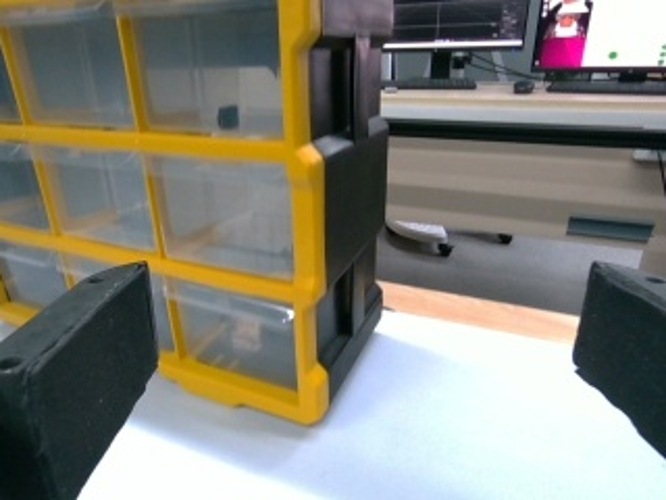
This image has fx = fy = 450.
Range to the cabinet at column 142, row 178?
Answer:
roughly 0.322 meters
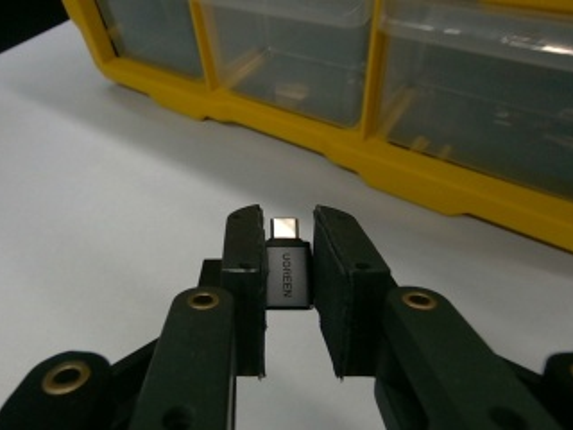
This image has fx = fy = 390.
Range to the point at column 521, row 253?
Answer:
roughly 0.203 meters
